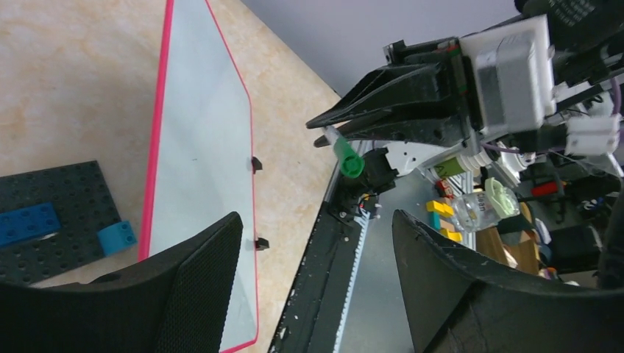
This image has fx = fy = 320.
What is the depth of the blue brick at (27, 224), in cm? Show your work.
Physical size ≈ 3.5 cm
Endpoints: (23, 208), (31, 238)
Size in pixels = √((31 − 23)² + (238 − 208)²) = 31 px
Distance from the camera = focal length × physical size ÷ size in pixels = 320 × 3.5 ÷ 31 = 36.1 cm
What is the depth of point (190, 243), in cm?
10.0
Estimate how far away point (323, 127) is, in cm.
26.4
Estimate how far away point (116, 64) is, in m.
0.499
